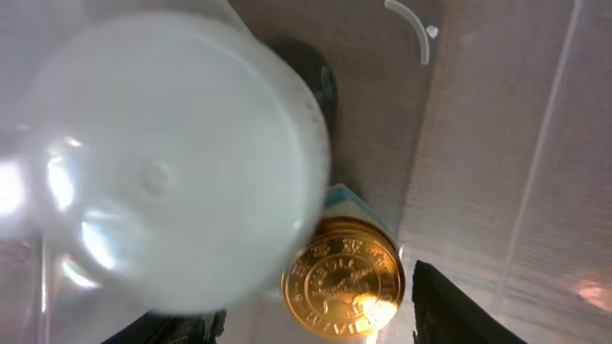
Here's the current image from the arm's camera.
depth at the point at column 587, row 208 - 5.8 inches
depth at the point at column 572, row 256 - 5.9 inches
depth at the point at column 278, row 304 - 6.2 inches
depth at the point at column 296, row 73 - 5.5 inches
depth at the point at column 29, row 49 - 5.5 inches
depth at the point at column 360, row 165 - 5.7 inches
